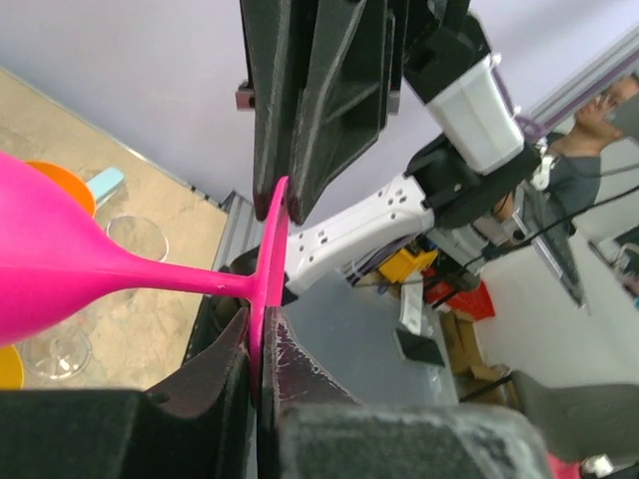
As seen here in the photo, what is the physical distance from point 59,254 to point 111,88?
67.4cm

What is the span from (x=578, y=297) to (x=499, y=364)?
7.427 ft

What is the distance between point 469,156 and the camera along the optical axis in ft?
1.441

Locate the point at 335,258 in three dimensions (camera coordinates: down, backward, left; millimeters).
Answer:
(24, -524, -18)

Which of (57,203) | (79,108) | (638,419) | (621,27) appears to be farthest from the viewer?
(638,419)

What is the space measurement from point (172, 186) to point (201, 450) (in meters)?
0.734

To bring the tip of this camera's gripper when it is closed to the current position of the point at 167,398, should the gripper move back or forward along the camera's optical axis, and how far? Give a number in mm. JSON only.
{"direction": "back", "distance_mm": 76}

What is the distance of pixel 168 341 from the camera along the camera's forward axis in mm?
543

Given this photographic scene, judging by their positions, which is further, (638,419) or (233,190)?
(638,419)

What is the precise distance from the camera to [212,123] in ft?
2.394

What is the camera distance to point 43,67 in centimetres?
66.5

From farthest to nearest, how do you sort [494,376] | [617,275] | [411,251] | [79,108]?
[617,275] > [494,376] > [411,251] > [79,108]

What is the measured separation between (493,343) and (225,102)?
104.71 inches

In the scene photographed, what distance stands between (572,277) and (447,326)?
222.2cm

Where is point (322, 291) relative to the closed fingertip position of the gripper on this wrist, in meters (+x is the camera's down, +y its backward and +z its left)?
(0.074, -0.681, -0.024)

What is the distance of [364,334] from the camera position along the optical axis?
32.83 inches

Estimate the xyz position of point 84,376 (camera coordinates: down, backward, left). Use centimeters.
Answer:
(15.0, -44.5, 25.7)

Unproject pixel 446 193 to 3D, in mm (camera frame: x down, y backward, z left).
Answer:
(-52, -498, -142)

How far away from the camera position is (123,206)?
0.629 meters

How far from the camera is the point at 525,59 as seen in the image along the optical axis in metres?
0.669

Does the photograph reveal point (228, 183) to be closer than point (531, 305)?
Yes

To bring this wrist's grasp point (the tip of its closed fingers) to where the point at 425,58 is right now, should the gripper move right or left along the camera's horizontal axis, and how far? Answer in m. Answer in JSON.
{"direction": "right", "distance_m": 0.087}

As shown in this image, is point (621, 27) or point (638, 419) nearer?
point (621, 27)

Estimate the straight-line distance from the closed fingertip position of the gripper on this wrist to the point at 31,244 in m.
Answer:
0.076

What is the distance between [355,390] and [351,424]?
72.6cm

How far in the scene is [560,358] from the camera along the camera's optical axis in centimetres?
247.7

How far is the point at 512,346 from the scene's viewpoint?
2739 mm
